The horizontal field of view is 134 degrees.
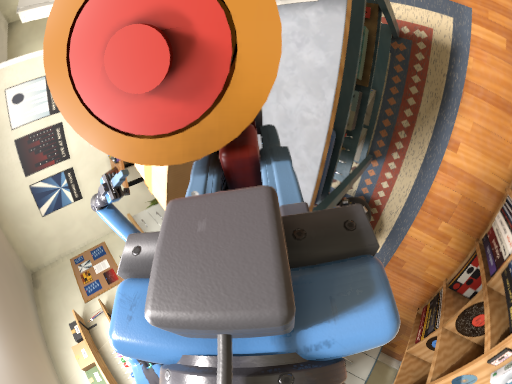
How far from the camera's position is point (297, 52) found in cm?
36.4

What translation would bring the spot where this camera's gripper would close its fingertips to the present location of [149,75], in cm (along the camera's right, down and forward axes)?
(-3.1, -1.0, -8.8)

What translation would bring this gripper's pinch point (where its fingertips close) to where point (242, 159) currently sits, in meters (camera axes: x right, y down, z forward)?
(0.002, 0.017, -0.042)

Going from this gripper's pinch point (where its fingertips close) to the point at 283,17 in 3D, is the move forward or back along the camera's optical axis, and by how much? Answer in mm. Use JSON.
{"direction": "forward", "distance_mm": 190}

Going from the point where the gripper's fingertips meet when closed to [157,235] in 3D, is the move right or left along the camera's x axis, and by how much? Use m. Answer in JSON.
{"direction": "left", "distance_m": 0.029}

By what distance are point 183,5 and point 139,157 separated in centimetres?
7.2

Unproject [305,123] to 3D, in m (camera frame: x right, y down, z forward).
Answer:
(0.100, -0.139, 0.420)

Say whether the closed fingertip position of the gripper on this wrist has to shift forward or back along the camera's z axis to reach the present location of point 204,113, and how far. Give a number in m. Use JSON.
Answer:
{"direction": "back", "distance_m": 0.063}

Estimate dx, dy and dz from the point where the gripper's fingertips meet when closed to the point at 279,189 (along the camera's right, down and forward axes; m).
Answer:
(0.020, 0.032, -0.057)

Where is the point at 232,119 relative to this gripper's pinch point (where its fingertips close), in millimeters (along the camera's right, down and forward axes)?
(-1, 3, -67)

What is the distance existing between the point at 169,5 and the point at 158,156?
68 mm

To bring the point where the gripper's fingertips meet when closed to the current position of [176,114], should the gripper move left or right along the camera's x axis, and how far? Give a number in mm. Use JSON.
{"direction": "left", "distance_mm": 24}

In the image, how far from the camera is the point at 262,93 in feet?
0.262

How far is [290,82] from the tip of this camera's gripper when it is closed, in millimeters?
322

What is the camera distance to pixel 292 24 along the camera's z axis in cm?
34.1

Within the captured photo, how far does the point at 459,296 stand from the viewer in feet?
2.730

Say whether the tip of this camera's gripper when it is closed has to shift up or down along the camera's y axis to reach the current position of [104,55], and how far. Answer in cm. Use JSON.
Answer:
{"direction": "up", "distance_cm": 1.8}

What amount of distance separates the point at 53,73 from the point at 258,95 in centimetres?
9.7

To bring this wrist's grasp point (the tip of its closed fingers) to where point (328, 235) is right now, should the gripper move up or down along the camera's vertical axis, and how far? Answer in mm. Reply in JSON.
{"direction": "down", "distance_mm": 48}

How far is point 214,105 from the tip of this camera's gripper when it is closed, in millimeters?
68
